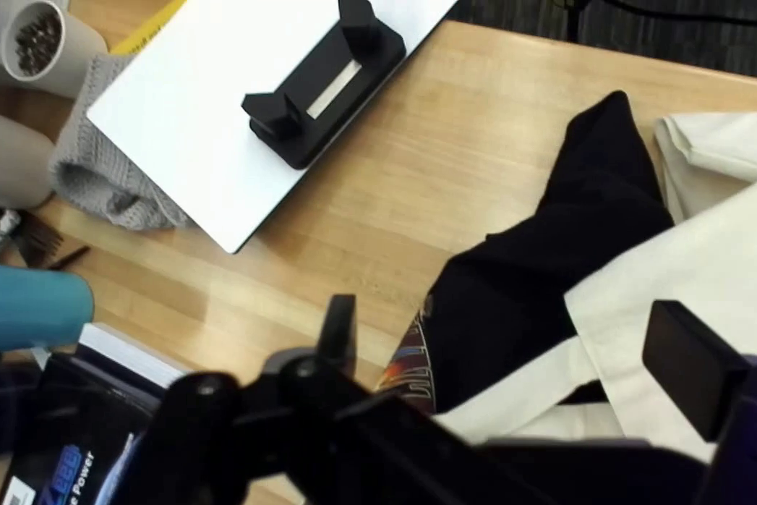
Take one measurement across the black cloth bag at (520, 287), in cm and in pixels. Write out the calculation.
Physical size ~ 21.5 cm
Edges: (434, 385), (644, 146)
Apparent size = sqrt((644 - 434)**2 + (385 - 146)**2) = 318 px
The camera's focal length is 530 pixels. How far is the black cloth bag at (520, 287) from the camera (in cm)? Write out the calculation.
Depth = focal length * physical size / apparent size = 530 * 21.5 / 318 = 35.8 cm
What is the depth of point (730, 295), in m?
0.253
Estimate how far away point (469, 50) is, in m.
0.432
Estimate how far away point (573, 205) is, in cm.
33.8
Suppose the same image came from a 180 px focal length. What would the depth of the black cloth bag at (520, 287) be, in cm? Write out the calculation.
Depth = focal length * physical size / apparent size = 180 * 21.5 / 318 = 12.2 cm
